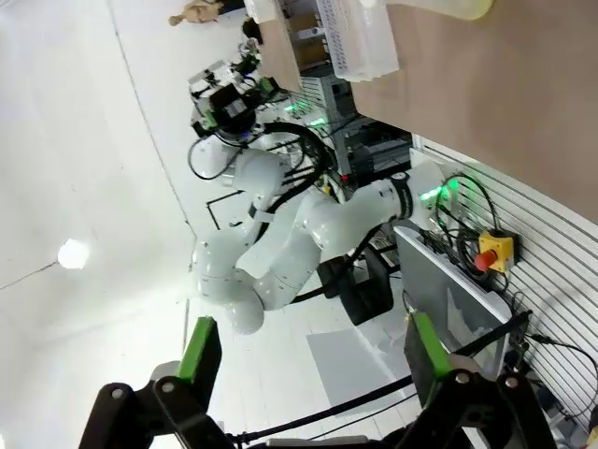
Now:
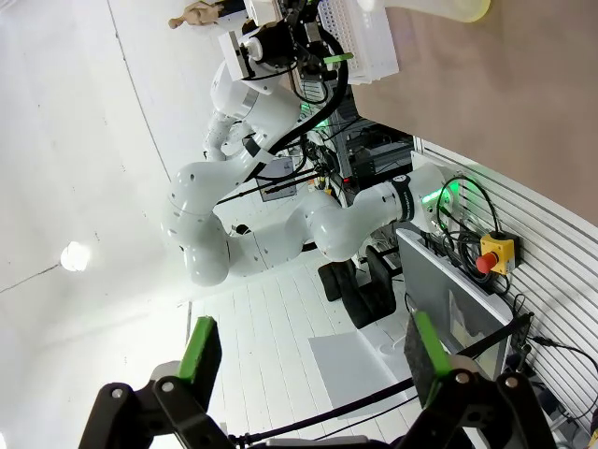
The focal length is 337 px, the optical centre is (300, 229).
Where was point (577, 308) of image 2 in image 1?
[576, 306]
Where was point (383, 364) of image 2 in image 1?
[381, 361]
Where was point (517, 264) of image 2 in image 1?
[515, 262]
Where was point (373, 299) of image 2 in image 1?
[370, 296]
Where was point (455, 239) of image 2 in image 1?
[454, 237]
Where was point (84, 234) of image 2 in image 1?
[82, 231]
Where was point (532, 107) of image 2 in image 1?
[532, 105]
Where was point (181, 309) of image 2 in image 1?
[179, 306]
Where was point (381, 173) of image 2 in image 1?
[380, 171]
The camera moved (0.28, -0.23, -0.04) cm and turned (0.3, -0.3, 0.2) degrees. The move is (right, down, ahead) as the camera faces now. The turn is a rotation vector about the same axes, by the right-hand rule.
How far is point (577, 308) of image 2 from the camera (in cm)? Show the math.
Same point in image 1: (576, 306)
Lens distortion: too large to triangulate
Estimated depth ≈ 47.9 cm
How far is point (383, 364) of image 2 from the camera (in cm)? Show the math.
Same point in image 1: (381, 361)
Lens distortion: too large to triangulate
Estimated depth ≈ 176.9 cm
